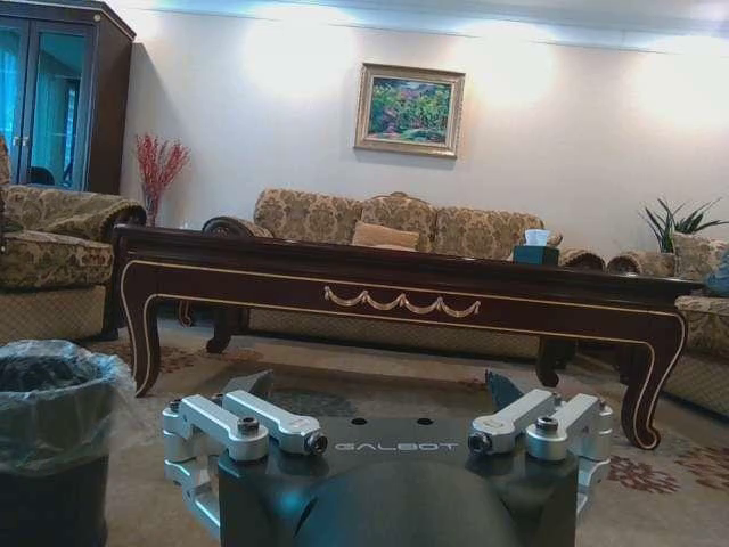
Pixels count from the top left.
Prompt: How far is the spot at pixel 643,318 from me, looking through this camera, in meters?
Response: 1.29

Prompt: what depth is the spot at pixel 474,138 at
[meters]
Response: 3.41

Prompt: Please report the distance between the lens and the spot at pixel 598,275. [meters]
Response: 1.24

